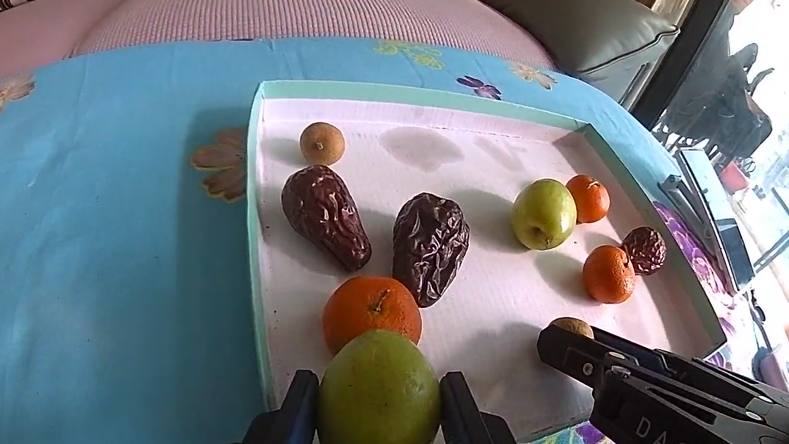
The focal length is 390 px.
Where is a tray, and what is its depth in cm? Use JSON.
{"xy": [474, 151], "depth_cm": 26.5}
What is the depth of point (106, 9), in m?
0.437
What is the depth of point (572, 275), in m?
0.215
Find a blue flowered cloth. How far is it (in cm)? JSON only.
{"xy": [57, 305], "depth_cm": 13.6}
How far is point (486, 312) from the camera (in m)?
0.185
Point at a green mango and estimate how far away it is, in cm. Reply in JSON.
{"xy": [379, 405], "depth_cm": 9.7}
